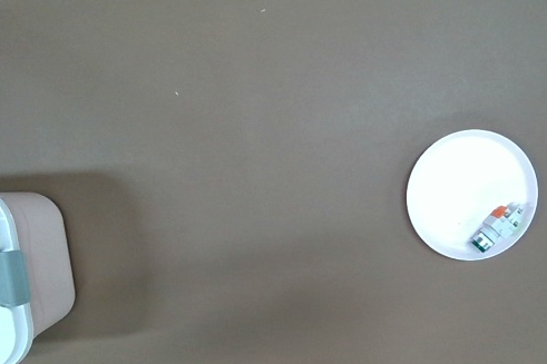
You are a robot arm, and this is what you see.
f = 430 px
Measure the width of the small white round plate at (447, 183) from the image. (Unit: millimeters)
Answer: 188 mm.
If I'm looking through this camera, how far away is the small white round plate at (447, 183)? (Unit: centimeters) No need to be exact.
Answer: 62 cm.
